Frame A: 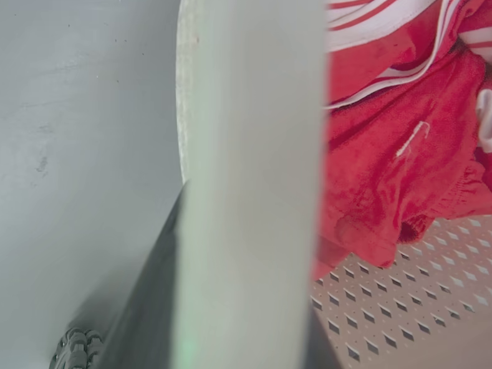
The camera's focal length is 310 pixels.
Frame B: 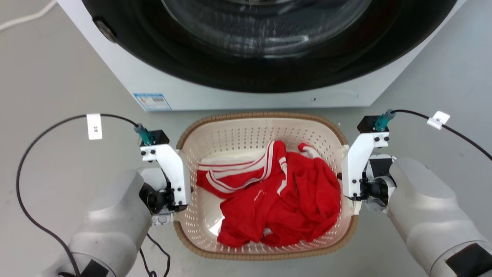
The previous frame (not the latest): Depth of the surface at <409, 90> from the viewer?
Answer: 18.2 cm
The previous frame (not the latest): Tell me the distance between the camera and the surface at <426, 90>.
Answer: 18.2 cm
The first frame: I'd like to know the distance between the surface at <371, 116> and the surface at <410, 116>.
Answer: 2.4 cm
